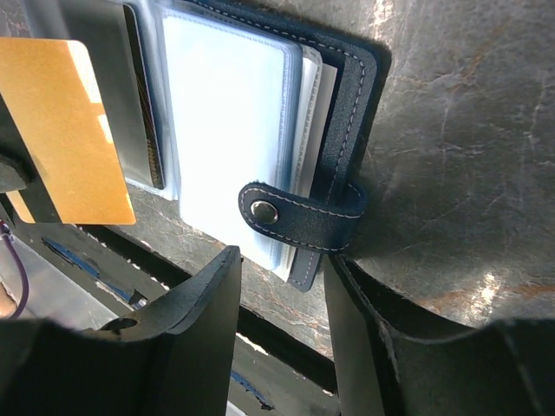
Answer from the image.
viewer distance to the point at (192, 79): 12.6 cm
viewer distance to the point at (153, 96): 14.4 cm
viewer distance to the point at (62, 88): 13.6 cm
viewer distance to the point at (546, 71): 8.0 cm
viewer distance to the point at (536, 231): 9.9 cm
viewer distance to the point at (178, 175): 16.4 cm
